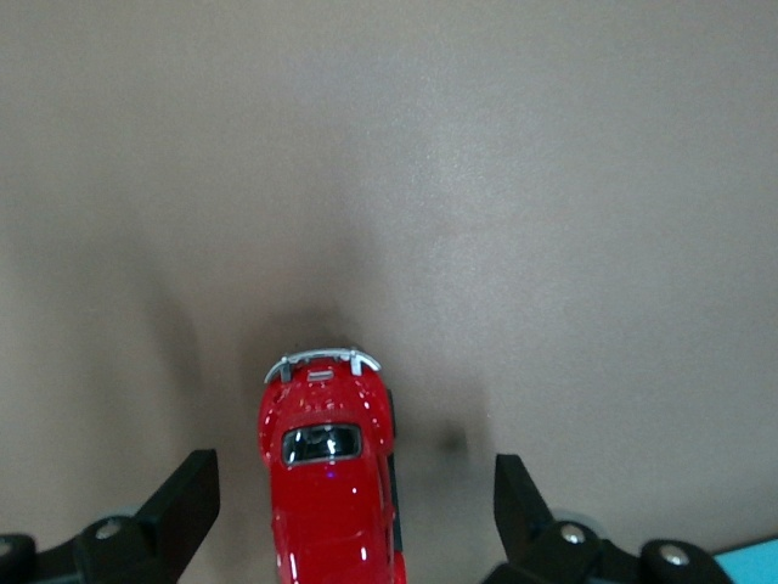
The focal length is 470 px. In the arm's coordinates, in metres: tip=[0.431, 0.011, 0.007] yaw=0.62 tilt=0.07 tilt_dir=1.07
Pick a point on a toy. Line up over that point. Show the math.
Toy: at (325, 425)
Going straight down, the gripper lands at: (361, 465)
Error right in the picture ~ -0.011 m
Error up in the picture ~ 0.021 m
Picture right, in the arm's axes = (cos(yaw), sin(yaw)) = (cos(0.62), sin(0.62)) = (0.814, 0.581)
Picture up, in the arm's axes = (-sin(yaw), cos(yaw)) = (-0.581, 0.814)
Move = error right * picture right + error up * picture up = -0.011 * (0.814, 0.581) + 0.021 * (-0.581, 0.814) = (-0.021, 0.011) m
Target = tip + move = (0.431, 0.011) + (-0.021, 0.011) = (0.410, 0.022) m
Distance to move = sqrt((-0.021)**2 + 0.011**2) = 0.024 m
Already lined up (within 0.02 m)? 0.024 >= 0.02, so no
